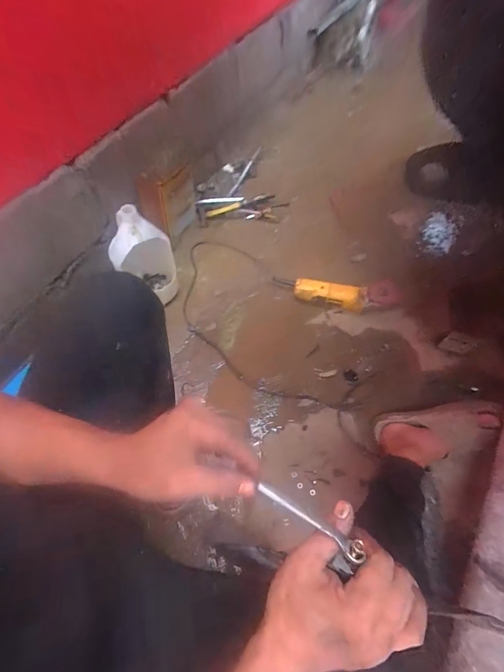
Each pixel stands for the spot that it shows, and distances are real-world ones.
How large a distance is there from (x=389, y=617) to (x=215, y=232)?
1.124m

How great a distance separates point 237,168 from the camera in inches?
50.33

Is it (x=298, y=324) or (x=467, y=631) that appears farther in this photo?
(x=298, y=324)

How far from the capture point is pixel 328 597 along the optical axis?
233 mm

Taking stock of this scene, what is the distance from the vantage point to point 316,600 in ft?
0.770

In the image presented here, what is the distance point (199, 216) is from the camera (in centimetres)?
119.5

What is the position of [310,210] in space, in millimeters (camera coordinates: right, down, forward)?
(219, -465, 1194)

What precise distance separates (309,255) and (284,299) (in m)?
0.205

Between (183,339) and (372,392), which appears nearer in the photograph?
(372,392)

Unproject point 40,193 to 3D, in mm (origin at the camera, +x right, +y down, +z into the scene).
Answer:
(-513, -346, 792)

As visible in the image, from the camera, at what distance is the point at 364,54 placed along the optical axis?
1563 mm

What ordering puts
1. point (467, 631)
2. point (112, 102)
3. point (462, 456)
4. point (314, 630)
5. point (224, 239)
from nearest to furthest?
1. point (314, 630)
2. point (467, 631)
3. point (462, 456)
4. point (112, 102)
5. point (224, 239)

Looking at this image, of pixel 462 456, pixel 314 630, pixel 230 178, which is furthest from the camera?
pixel 230 178

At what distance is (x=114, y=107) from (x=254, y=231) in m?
0.515

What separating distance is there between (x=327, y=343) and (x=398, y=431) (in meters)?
0.298

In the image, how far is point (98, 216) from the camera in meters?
0.938

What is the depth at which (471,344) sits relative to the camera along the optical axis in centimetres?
84.2

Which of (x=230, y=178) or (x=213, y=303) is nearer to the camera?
(x=213, y=303)

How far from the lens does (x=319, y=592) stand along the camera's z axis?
0.236 meters

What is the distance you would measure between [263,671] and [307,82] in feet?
6.200

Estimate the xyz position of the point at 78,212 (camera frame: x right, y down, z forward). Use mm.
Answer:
(-469, -335, 882)

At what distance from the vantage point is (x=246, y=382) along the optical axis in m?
0.856

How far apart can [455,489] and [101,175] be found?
1.165 meters
